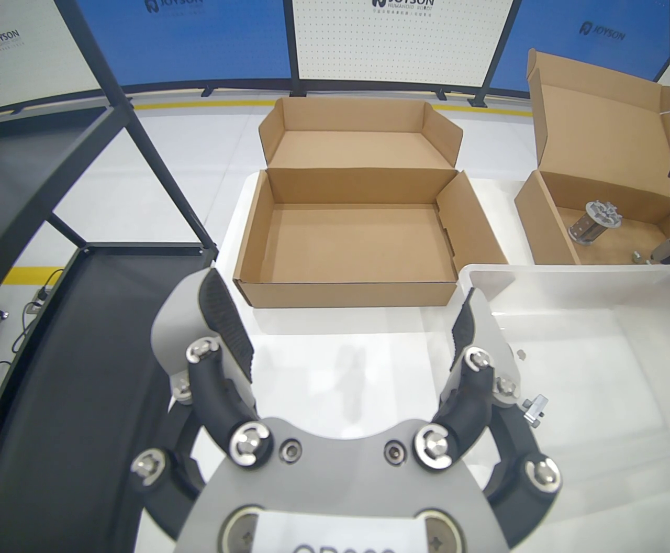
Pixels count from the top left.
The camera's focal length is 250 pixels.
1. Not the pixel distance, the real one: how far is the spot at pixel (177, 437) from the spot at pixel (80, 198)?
175.1 cm
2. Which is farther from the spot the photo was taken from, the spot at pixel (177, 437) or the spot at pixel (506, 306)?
the spot at pixel (506, 306)
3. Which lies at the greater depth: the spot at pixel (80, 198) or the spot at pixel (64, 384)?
the spot at pixel (80, 198)
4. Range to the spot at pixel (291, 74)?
163.7 cm
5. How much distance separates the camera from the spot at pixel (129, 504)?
32.2 cm
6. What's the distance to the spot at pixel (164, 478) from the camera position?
6.4 cm
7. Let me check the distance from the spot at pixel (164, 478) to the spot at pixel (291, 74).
214.1 cm
